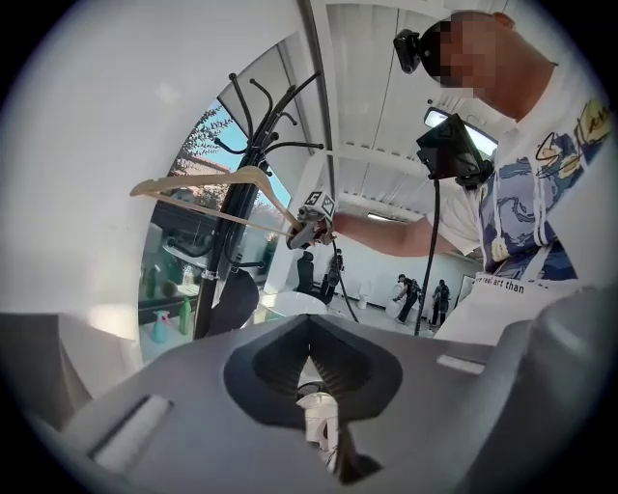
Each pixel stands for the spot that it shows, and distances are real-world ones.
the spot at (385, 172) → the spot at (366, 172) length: 1.2 feet
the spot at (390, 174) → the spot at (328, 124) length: 4.6 feet
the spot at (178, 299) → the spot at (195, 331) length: 2.9 feet
